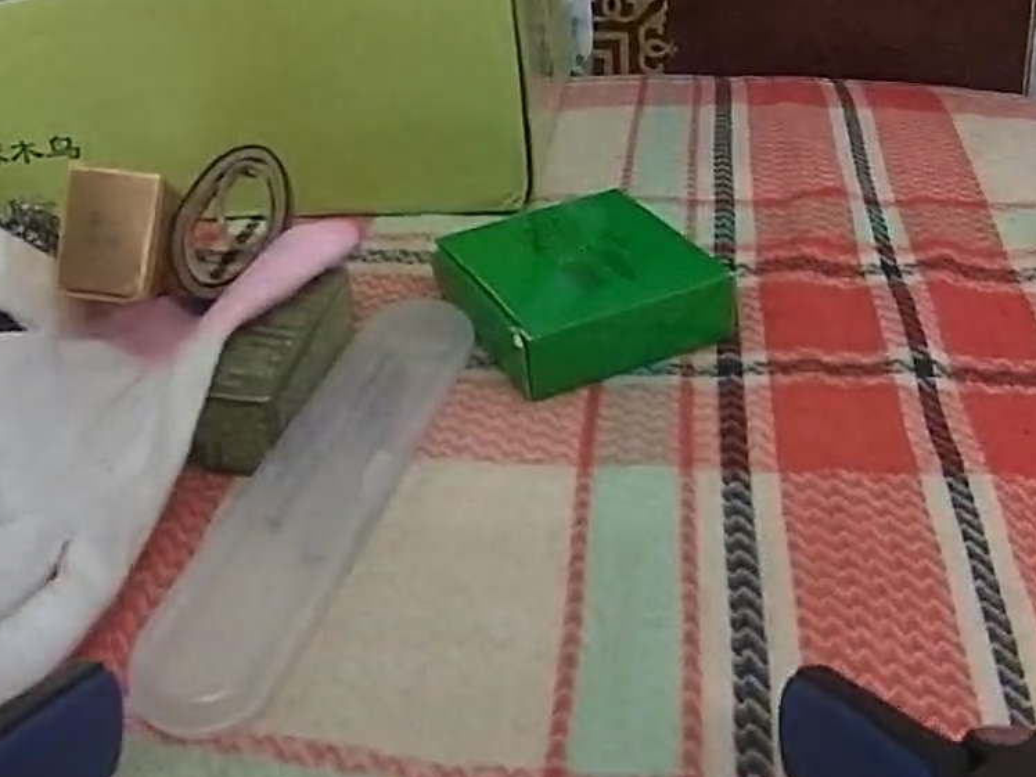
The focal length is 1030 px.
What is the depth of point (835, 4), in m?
0.414
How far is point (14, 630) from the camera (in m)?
0.186
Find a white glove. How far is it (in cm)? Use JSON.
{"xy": [69, 418], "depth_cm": 22.3}
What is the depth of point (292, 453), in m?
0.241
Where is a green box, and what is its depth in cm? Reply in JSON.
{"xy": [569, 294], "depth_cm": 25.5}
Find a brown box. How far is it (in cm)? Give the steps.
Position in the image: (115, 219)
Edges: (106, 301), (124, 171)
Size in pixels = sqrt((124 - 106)^2 + (301 - 171)^2) = 131 px
Real size ≈ 3.2 cm
Distance from the camera = focal length * real size / size in pixels = 1030 * 3.2 / 131 = 25.2 cm
